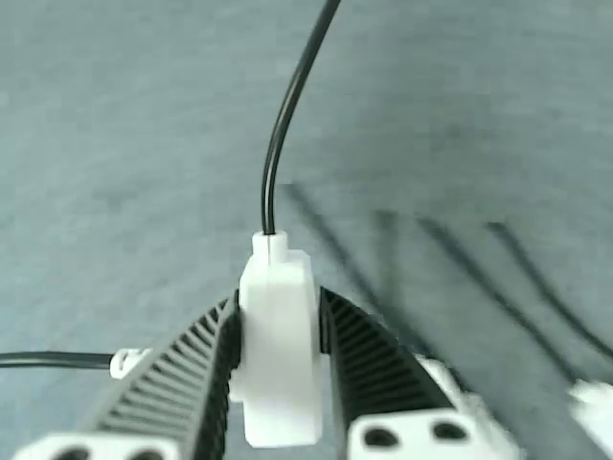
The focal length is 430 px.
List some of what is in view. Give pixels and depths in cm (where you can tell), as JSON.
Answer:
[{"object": "white socket block", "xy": [278, 364], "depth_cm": 12.3}, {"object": "small white plug", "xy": [125, 362]}]

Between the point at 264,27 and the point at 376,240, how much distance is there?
16.2 centimetres

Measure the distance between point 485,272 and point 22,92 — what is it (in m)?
0.334

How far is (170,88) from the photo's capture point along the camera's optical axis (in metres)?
0.294

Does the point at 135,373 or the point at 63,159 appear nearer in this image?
the point at 135,373

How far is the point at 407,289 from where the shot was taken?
27.0 cm

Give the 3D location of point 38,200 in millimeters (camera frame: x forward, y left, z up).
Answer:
(294, 180, 20)

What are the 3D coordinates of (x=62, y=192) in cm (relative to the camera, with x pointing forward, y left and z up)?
(29.3, 16.3, 2.6)

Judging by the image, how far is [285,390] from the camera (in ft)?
0.409

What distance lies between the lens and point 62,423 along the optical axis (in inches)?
11.01

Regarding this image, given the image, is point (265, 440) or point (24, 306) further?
point (24, 306)

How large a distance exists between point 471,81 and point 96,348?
29.8 cm

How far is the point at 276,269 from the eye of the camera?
4.91 inches

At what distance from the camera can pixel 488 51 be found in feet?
0.922

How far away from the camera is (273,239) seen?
0.128 metres

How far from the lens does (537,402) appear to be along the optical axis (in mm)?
259

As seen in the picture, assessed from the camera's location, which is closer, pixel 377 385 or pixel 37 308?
pixel 377 385

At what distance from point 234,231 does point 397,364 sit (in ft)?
0.653
